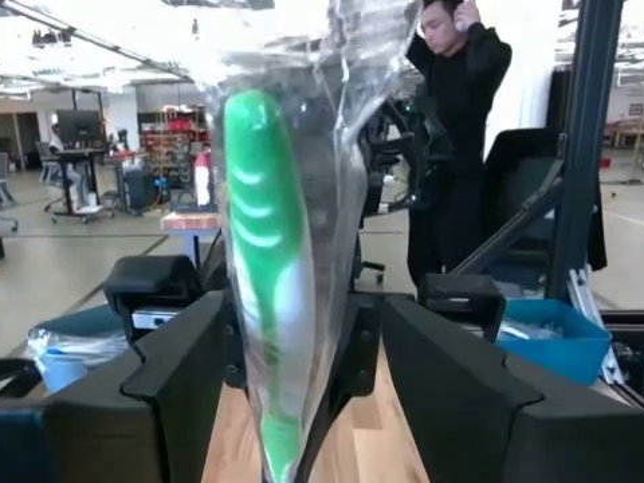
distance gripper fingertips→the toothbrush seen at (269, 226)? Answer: 1.8 inches
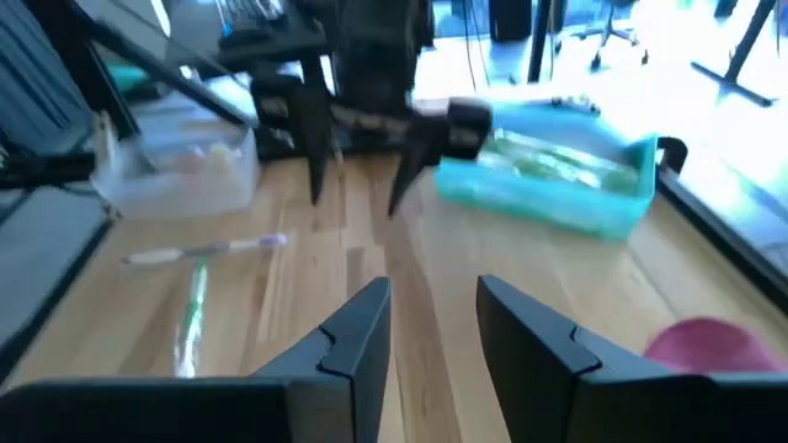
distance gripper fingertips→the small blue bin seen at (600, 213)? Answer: 15.2 inches
